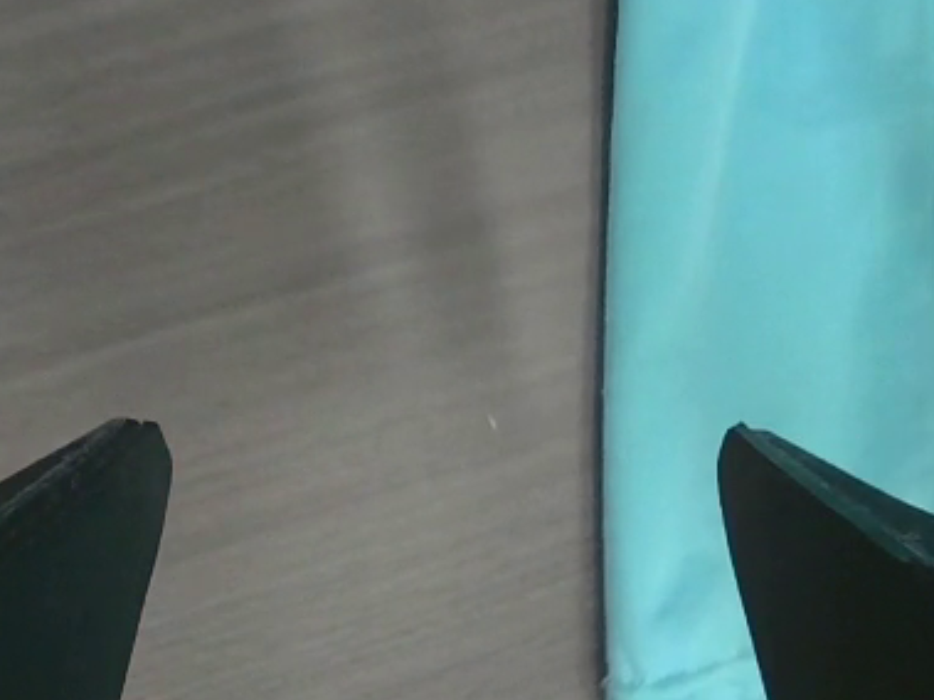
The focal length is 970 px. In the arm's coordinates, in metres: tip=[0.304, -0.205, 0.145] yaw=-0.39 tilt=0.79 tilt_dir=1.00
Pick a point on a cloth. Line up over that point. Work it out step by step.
Cloth: pixel (930, 154)
Where the gripper would land: (366, 345)
Gap right in the image ≈ 0.170 m
Gap up in the image ≈ 0.055 m
Image right, in the arm's axes = (cos(yaw), sin(yaw)) = (cos(-0.39), sin(-0.39)) = (0.925, -0.380)
Image up, in the arm's axes = (-sin(yaw), cos(yaw)) = (0.380, 0.925)
Move = gap right · image right + gap up · image up = 0.170 · (0.925, -0.380) + 0.055 · (0.380, 0.925) = (0.178, -0.014) m
Goal = tip + move = (0.304, -0.205) + (0.178, -0.014) = (0.482, -0.219) m
Distance to move = √(0.178² + (-0.014)²) = 0.179 m
Lined up to begin with (within 0.02 m)? 0.179 ≥ 0.02, so no
